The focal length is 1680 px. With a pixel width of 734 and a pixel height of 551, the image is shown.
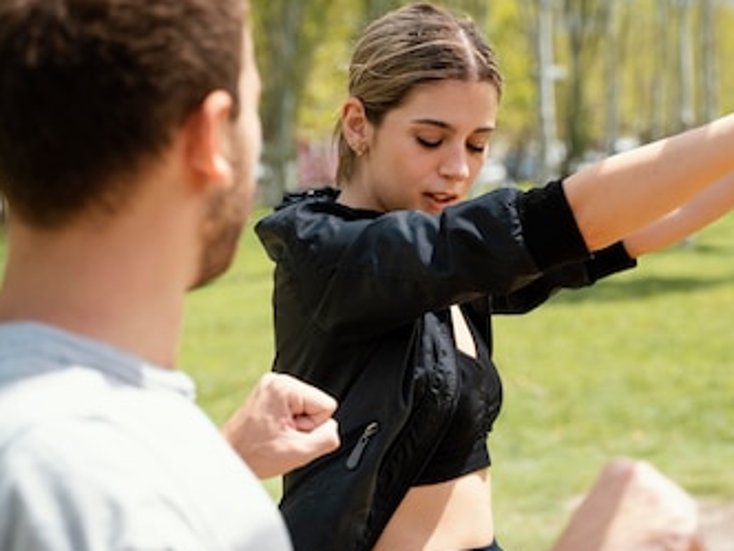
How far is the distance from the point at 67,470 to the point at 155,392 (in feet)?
0.44

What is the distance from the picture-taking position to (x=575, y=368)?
38.6ft

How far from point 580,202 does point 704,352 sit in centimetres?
1061

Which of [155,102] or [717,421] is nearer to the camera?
[155,102]

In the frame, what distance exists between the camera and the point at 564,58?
62598 millimetres

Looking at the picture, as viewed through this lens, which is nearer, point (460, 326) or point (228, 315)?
point (460, 326)

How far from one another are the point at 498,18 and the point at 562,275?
189 ft

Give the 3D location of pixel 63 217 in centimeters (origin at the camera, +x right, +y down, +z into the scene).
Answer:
(-21, -4, 120)

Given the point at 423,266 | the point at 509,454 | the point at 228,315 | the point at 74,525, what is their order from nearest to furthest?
the point at 74,525
the point at 423,266
the point at 509,454
the point at 228,315

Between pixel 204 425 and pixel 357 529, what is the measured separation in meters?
1.12

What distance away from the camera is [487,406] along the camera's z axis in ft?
7.98

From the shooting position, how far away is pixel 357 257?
82.9 inches

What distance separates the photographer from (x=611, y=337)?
44.5 feet

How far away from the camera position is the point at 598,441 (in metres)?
9.00

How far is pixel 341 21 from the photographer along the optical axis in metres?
50.1

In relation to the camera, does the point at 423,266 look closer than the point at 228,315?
Yes

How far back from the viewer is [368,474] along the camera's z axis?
2.26m

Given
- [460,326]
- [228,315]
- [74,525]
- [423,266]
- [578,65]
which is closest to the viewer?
[74,525]

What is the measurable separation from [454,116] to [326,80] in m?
49.6

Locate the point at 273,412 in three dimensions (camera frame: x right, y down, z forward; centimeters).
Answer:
(-10, 15, 180)

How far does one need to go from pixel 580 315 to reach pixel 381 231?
13.6 m

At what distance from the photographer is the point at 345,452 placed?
2263 mm

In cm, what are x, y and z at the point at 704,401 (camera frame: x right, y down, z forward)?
(203, 76, 1005)
